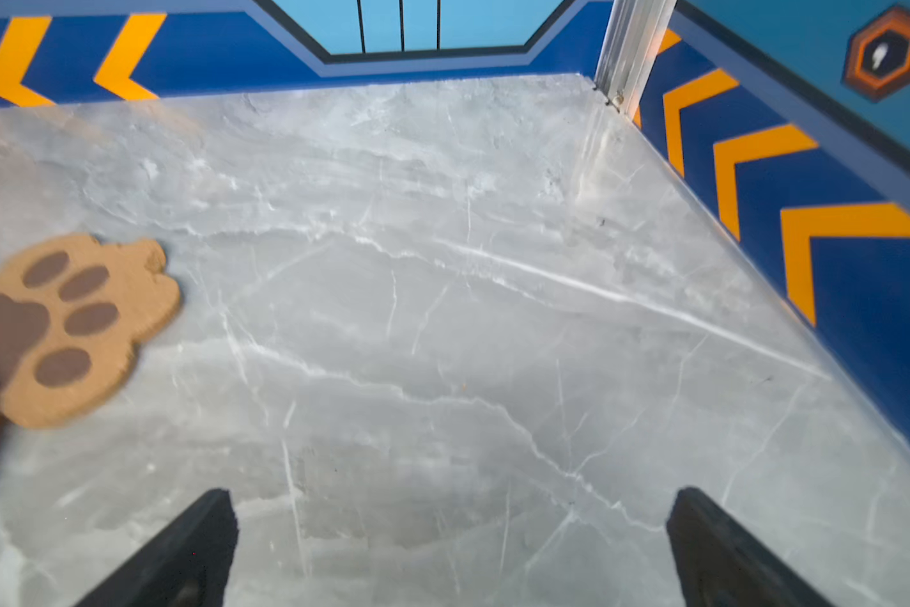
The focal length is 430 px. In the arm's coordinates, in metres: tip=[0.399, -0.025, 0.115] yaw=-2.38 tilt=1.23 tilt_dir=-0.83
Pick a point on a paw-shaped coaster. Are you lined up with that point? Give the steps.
Paw-shaped coaster: at (39, 325)
Going straight down, the gripper lands at: (444, 590)
Gap right in the image ≈ -0.205 m
Gap up in the image ≈ 0.103 m
Image right, in the arm's axes = (cos(yaw), sin(yaw)) = (cos(-2.38), sin(-2.38)) = (-0.724, -0.690)
Image up, in the arm's axes = (-sin(yaw), cos(yaw)) = (0.690, -0.724)
Move = gap right * image right + gap up * image up = -0.205 * (-0.724, -0.690) + 0.103 * (0.690, -0.724) = (0.219, 0.067) m
New position = tip + move = (0.399, -0.025) + (0.219, 0.067) = (0.618, 0.042) m
Length of the move = sqrt(0.219^2 + 0.067^2) = 0.229 m
Lined up (within 0.02 m)? 0.229 >= 0.02, so no
